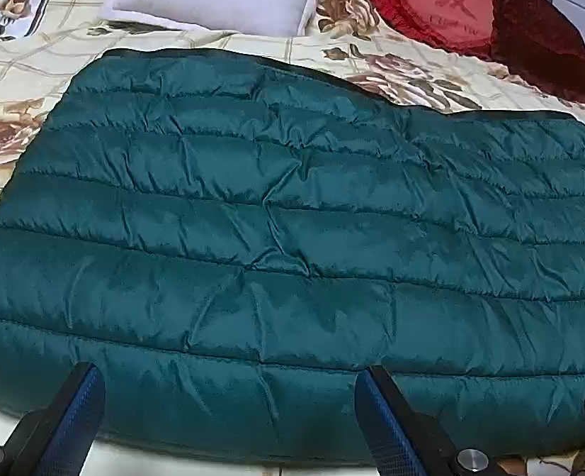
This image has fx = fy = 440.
For the point at x=249, y=259 versus the point at x=217, y=364, the deeper object is the point at x=249, y=259.
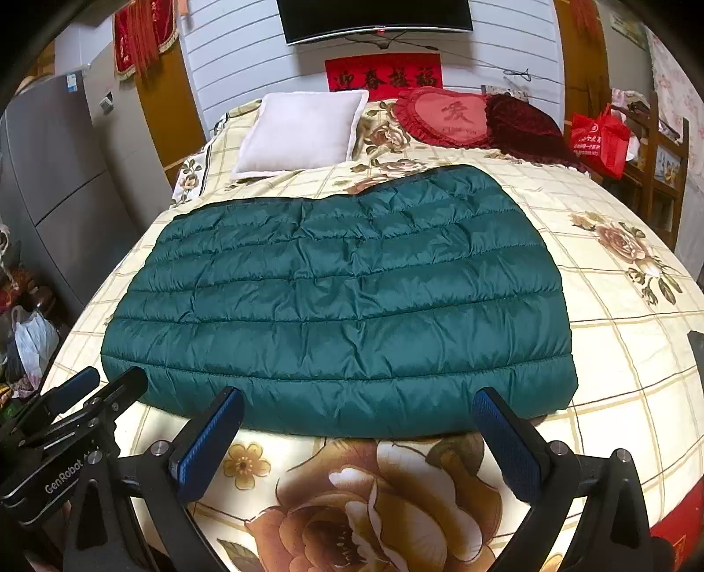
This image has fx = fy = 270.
For the point at x=223, y=354 versus the point at x=321, y=178, the deeper object is the point at x=321, y=178.
